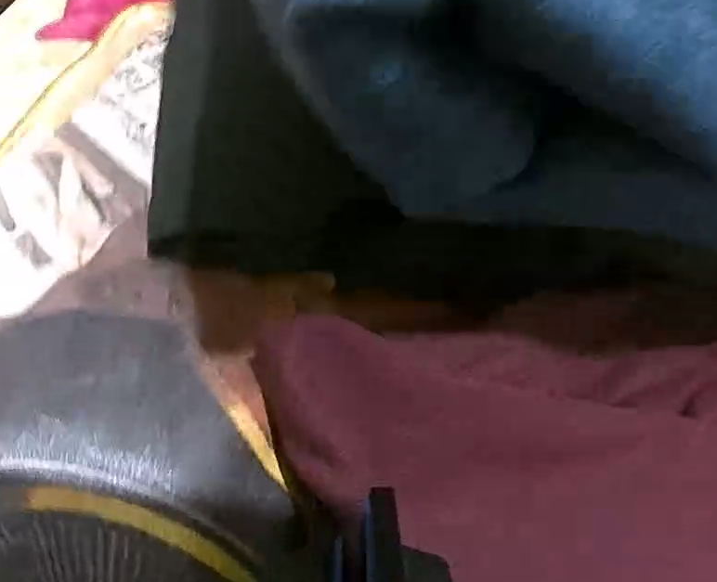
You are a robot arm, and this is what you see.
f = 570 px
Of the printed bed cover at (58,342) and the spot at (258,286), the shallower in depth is the printed bed cover at (58,342).
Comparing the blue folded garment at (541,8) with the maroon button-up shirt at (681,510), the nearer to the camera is the blue folded garment.
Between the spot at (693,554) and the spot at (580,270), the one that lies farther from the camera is the spot at (580,270).
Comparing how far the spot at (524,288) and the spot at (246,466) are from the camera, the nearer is the spot at (246,466).
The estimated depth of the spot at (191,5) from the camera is 151 mm.
